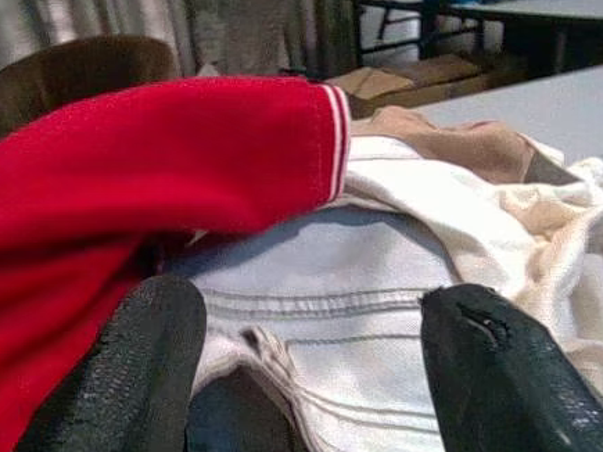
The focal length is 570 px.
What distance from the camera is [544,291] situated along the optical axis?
20.7 centimetres

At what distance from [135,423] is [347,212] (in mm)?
179

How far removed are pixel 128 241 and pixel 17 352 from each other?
1.67 inches

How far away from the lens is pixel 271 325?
0.202 metres

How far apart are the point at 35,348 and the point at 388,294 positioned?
126mm

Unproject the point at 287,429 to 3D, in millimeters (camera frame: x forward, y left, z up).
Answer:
(176, 4, -65)

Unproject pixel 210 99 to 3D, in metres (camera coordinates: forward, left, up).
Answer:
(0.185, 0.030, 0.041)

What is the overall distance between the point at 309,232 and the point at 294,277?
0.022 meters

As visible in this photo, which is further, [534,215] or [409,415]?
[534,215]

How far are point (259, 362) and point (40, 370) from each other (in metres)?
0.062

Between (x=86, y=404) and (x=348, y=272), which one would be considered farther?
(x=348, y=272)

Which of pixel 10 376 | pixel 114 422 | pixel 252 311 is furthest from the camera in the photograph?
pixel 252 311

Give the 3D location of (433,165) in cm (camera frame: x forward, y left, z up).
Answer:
(25.8, -5.8, 2.6)

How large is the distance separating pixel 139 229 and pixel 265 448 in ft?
0.261

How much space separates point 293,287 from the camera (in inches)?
8.40

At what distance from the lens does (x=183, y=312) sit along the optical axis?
0.085 m

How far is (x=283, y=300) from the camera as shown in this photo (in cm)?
21.0

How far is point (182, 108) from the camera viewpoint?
18.0cm

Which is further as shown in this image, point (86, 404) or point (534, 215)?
point (534, 215)

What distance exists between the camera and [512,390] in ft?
0.225

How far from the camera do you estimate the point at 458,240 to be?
22.3cm

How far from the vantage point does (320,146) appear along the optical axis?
201mm

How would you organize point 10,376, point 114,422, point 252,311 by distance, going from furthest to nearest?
point 252,311, point 10,376, point 114,422
